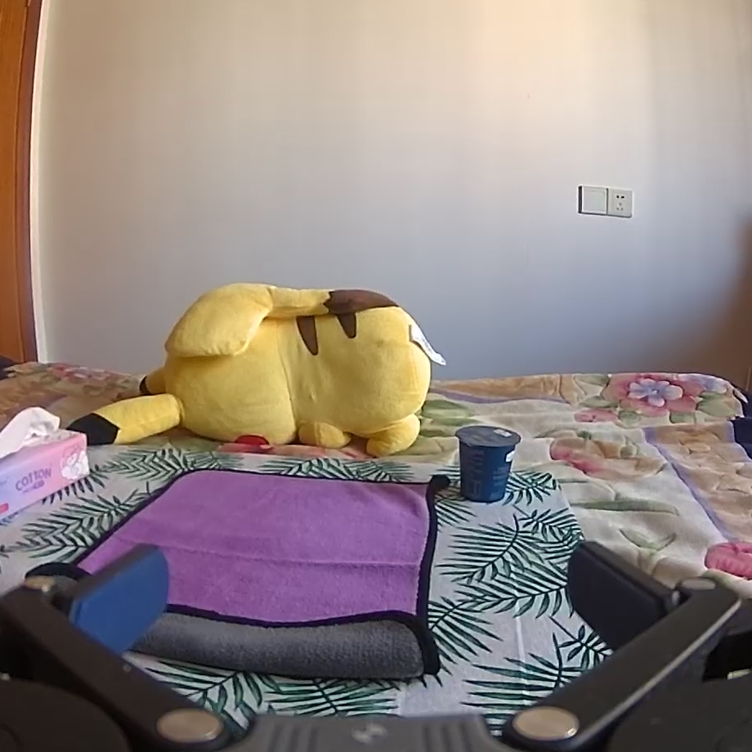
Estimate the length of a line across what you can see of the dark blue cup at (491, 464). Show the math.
Physical size ≈ 5.3 cm
Edges: (459, 464), (511, 464)
Size in pixels = 511 - 459 = 52 px
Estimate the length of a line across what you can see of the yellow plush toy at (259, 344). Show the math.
Physical size ≈ 21.5 cm
Edges: (256, 436), (262, 285)
Size in pixels = √((262 - 256)² + (436 - 285)²) = 151 px
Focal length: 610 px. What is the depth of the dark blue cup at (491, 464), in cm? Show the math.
Depth = focal length × physical size / size in pixels = 610 × 5.3 / 52 = 62.2 cm
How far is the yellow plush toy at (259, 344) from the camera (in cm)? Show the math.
Depth = focal length × physical size / size in pixels = 610 × 21.5 / 151 = 86.9 cm
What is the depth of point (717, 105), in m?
1.496
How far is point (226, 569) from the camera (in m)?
0.466
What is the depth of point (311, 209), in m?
1.759
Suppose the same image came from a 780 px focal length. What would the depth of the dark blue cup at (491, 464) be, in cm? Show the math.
Depth = focal length × physical size / size in pixels = 780 × 5.3 / 52 = 79.5 cm
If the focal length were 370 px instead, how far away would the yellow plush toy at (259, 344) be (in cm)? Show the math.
Depth = focal length × physical size / size in pixels = 370 × 21.5 / 151 = 52.7 cm
